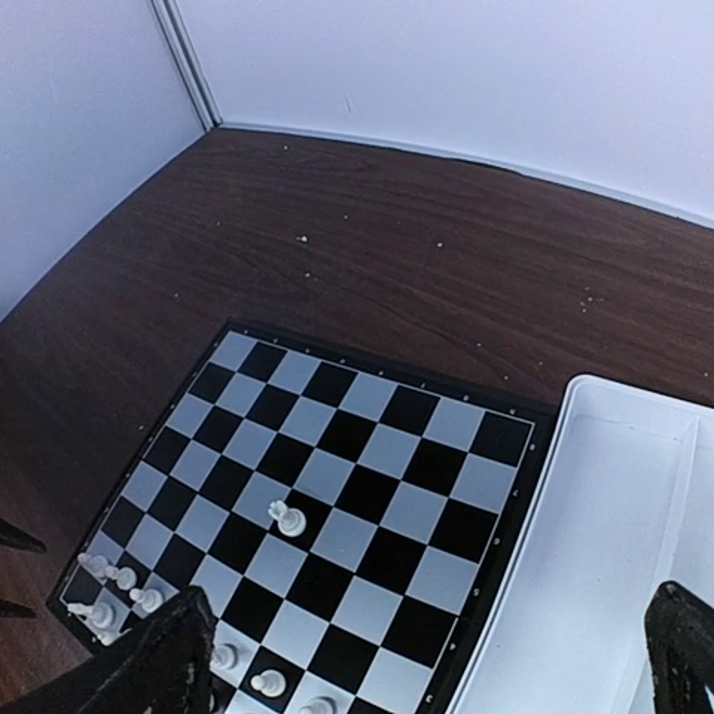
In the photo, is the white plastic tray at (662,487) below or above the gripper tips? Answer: Above.
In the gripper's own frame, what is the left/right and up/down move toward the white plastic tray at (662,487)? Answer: 14.7cm to the right / 10.3cm down.
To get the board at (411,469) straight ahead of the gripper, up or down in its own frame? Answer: Down.
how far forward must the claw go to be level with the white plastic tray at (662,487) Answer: About 16.4cm.
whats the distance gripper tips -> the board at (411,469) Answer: About 21.4cm.
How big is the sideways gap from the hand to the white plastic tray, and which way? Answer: 14.7cm to the right.
